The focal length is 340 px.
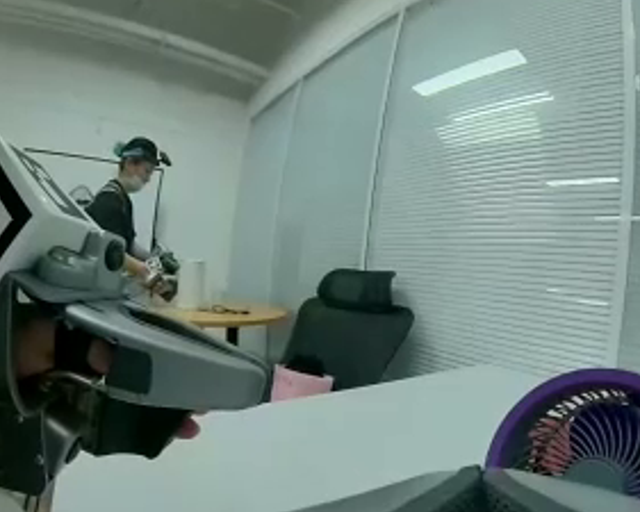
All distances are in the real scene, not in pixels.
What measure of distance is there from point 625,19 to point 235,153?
11.529 ft

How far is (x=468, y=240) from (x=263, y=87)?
313.5cm

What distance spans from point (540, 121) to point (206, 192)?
324.8cm

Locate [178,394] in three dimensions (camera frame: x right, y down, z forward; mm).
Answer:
(-66, 58, 156)

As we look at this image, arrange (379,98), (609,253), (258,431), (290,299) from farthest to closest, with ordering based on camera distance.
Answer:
1. (290,299)
2. (379,98)
3. (609,253)
4. (258,431)

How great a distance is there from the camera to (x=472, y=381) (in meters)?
0.761

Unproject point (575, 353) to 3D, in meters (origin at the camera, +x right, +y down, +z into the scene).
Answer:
(0.651, 0.257, 0.705)

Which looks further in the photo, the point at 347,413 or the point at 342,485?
the point at 347,413

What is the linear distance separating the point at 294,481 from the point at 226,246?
3.394 metres

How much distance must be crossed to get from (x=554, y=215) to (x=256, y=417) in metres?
0.893

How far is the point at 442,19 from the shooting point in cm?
139.6

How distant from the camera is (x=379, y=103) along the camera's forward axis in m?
1.693

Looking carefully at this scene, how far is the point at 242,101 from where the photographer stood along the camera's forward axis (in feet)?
12.539

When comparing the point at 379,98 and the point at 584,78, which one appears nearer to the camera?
the point at 584,78

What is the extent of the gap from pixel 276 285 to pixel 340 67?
4.797 feet

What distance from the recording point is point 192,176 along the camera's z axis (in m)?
3.593

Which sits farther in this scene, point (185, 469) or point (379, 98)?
point (379, 98)

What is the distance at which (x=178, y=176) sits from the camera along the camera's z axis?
3555mm

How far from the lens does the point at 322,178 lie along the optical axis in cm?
208.1

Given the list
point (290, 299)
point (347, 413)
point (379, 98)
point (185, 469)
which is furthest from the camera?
point (290, 299)

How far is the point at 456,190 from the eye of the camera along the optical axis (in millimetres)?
1169

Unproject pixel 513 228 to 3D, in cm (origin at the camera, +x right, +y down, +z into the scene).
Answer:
(57.2, -9.8, 93.7)

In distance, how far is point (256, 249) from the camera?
2.932m
